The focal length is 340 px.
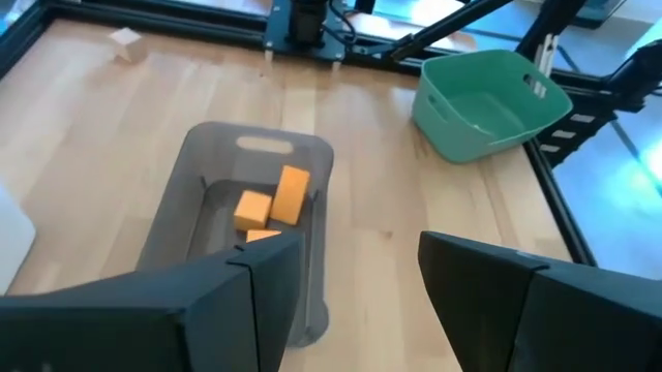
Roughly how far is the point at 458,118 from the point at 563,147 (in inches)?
17.45

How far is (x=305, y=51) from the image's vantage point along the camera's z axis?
1.741 feet

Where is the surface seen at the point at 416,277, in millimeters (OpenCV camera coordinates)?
(91, 98, 369)

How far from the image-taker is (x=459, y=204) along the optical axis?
0.444 m

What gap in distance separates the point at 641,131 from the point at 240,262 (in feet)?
9.845

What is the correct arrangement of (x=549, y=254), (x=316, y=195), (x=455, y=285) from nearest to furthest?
(x=455, y=285), (x=316, y=195), (x=549, y=254)

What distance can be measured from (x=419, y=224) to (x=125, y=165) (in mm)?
353

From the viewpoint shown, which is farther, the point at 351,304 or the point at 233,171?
the point at 233,171

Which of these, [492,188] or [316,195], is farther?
[492,188]

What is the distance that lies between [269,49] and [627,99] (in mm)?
670

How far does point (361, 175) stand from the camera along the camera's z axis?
1.442 feet

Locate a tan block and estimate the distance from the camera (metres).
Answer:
(127,41), 0.466 metres

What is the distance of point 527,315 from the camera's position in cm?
6.5

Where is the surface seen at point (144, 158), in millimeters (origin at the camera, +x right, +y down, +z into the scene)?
(-224, -36, 393)

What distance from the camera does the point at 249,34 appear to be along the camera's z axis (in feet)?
1.784

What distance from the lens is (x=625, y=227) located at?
5.366ft

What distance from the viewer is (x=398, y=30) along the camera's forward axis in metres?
0.672

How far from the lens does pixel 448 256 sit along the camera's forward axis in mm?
91
